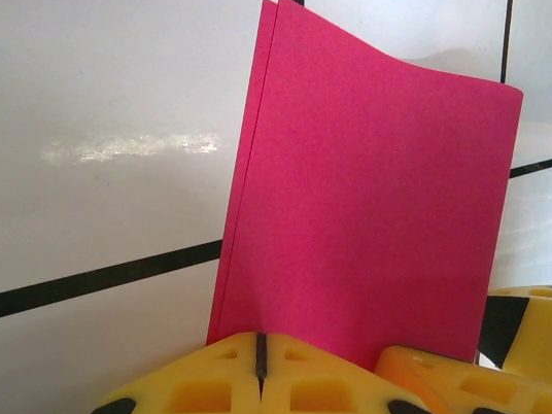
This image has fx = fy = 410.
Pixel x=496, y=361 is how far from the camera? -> Estimated at 15.8 cm.
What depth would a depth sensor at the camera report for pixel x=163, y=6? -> Estimated at 7.0 cm.
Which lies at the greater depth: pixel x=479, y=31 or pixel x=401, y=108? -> Pixel x=479, y=31 sits farther back.
